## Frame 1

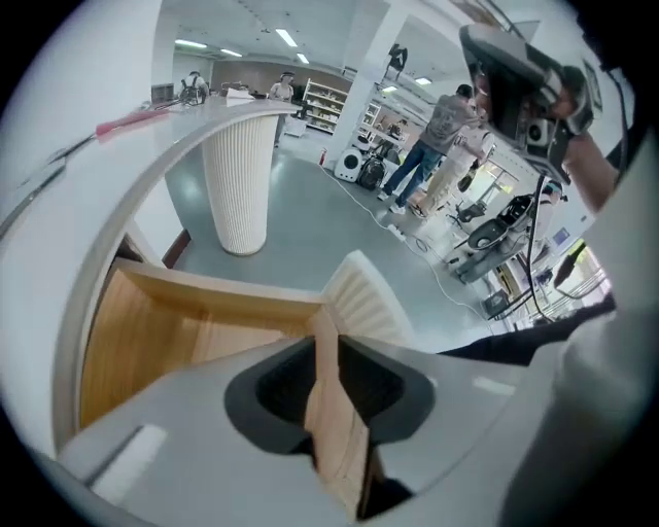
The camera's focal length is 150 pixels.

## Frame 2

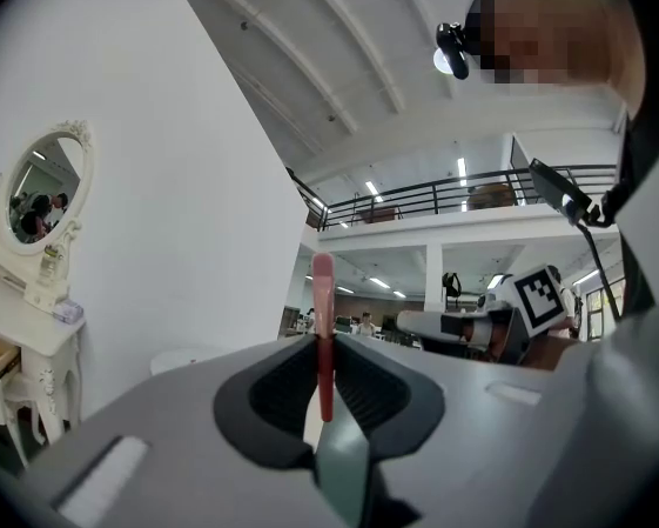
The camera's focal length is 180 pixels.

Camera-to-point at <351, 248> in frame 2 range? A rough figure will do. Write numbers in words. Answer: one hundred thirty-one inches
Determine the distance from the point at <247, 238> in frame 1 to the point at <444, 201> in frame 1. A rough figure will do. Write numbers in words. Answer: ninety-eight inches
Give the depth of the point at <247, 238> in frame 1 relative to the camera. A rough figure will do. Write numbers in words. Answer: thirty inches
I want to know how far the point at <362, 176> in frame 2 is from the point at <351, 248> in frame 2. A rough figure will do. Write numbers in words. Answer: one hundred sixty-six inches
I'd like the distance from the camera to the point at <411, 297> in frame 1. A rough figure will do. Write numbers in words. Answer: forty-two inches
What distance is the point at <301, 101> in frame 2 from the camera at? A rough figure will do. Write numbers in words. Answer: one hundred forty-seven inches
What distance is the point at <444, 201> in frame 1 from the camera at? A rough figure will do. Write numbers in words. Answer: seventy-four inches
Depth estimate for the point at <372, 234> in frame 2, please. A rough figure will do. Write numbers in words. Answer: one hundred twenty-two inches
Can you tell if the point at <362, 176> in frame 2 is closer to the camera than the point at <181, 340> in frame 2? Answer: no
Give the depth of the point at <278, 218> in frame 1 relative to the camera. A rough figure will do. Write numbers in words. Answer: forty-four inches
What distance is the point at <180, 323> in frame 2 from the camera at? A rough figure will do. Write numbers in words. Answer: thirty-one inches
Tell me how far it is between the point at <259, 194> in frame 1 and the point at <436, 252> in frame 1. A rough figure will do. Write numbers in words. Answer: seventy-five inches
